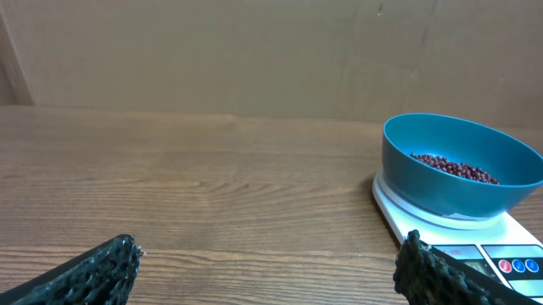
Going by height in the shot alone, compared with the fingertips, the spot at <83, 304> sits lower.
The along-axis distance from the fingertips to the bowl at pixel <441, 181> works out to 160 mm.
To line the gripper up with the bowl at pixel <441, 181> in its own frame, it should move 167 mm to the right and 72 mm down.
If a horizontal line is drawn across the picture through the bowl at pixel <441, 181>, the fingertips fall below it.
